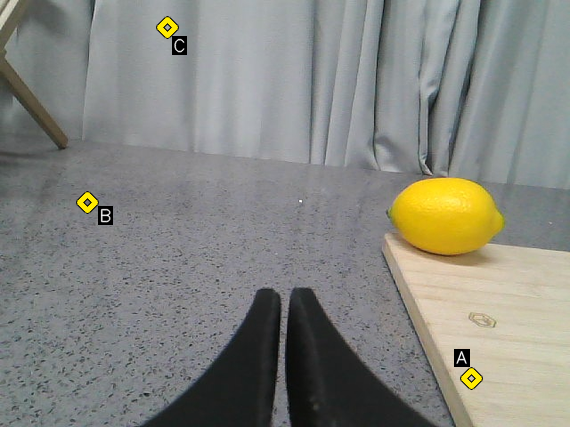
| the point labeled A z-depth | 9 inches |
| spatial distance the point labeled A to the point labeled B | 16 inches |
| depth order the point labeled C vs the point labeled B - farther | the point labeled C |
